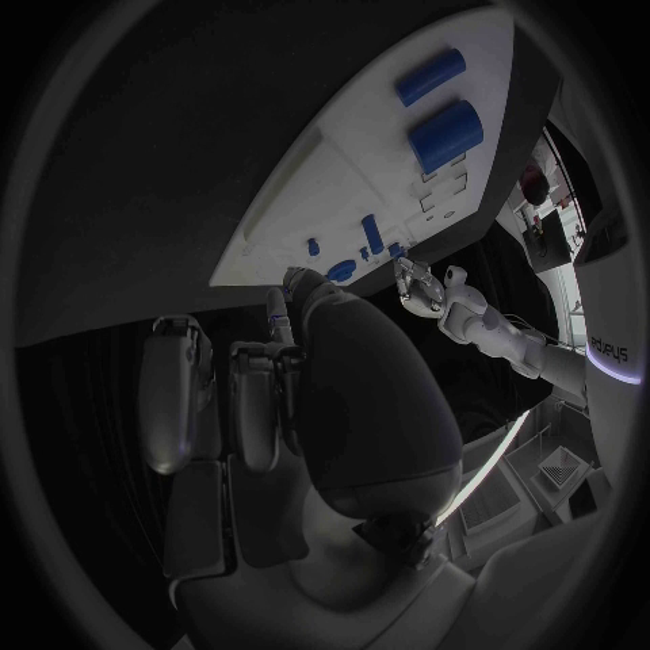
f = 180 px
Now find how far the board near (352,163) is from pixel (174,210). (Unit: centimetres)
Just about 15.9 cm.
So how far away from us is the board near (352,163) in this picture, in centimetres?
13.4 cm, roughly.
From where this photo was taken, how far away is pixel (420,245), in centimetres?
Depth: 41.9 cm.
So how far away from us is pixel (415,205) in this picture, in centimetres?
22.7 cm from the camera.
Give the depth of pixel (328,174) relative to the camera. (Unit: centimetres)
12.7 cm.
